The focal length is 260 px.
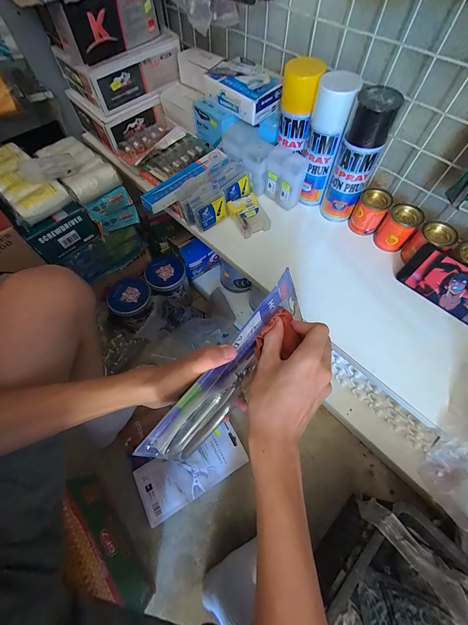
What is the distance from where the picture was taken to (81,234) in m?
0.550

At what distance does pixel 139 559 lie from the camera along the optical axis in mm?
540

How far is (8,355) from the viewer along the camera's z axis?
31.3cm

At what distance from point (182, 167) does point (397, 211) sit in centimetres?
42.6

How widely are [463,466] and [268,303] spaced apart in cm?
33.9

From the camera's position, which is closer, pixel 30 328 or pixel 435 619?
pixel 30 328

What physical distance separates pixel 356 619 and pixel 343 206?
0.705 m

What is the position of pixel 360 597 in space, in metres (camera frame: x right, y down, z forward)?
(0.207, 0.466, 0.422)

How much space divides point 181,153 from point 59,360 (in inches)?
18.66

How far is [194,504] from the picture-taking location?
1.998ft

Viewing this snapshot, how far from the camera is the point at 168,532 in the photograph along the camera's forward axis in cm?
58.8

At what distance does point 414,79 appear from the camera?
39.3 centimetres

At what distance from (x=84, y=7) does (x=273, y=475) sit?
770mm

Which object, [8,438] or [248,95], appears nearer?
[8,438]

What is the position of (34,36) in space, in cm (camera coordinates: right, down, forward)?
(-42.9, -59.1, 55.3)

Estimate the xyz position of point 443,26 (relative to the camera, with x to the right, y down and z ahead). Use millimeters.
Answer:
(281, -384, 346)

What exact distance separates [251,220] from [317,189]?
0.483 feet

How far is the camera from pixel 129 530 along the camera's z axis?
569mm

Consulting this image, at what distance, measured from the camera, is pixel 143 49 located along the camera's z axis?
0.547 m

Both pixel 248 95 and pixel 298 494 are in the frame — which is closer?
pixel 298 494

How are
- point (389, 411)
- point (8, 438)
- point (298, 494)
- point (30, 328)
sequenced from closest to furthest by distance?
point (298, 494), point (8, 438), point (30, 328), point (389, 411)

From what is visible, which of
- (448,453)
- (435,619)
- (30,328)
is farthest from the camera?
(435,619)

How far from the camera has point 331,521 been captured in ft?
1.961
